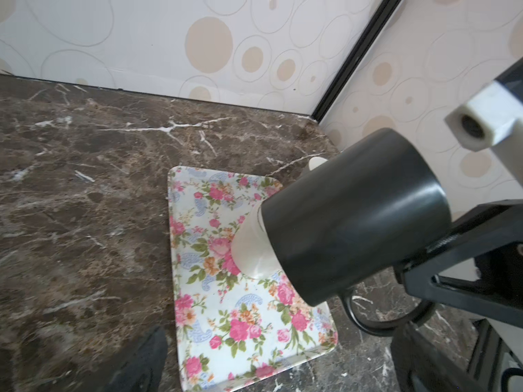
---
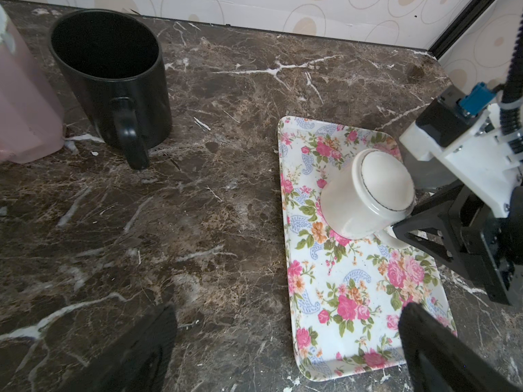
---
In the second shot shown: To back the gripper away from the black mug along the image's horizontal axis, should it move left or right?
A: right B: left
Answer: A
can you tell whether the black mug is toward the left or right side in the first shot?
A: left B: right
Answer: B
